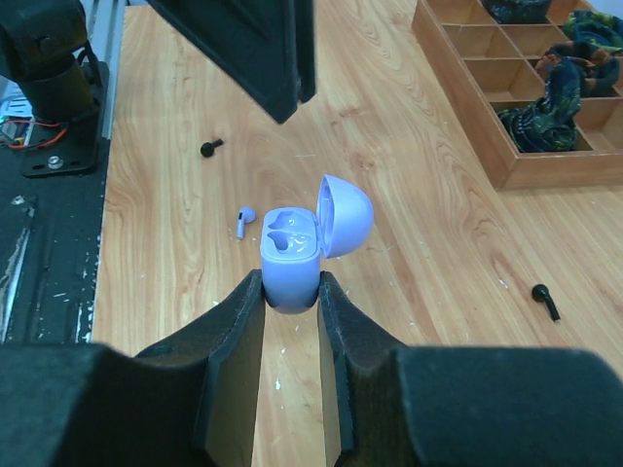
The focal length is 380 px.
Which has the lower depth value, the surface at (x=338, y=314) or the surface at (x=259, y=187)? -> the surface at (x=338, y=314)
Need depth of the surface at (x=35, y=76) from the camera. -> ~37 cm
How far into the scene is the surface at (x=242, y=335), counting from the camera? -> ~9 cm
